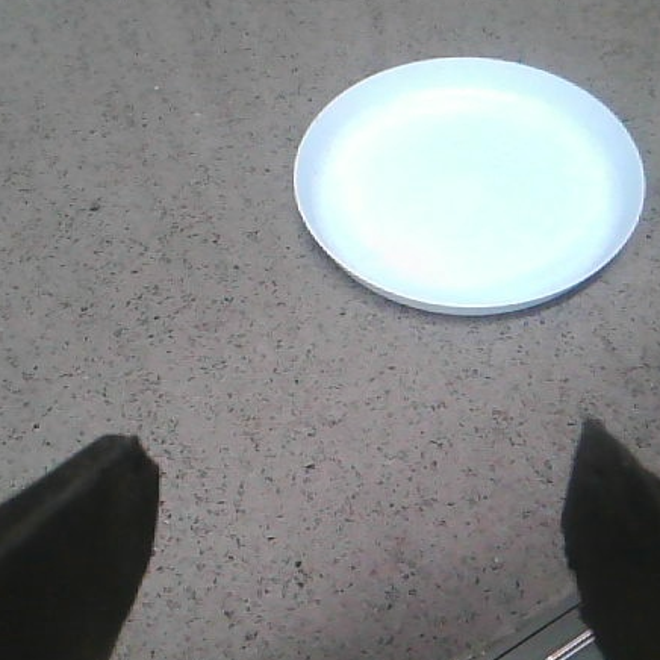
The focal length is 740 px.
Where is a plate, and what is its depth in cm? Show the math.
Position in the image: (470, 185)
Endpoints: (294, 186), (644, 186)
Size in pixels = 644 - 294 = 350 px
True size ≈ 18.0 cm
Depth = focal length * true size / size in pixels = 740 * 18.0 / 350 = 38.1 cm
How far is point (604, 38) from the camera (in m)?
0.473
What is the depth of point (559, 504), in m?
0.307
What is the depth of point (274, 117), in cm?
45.0
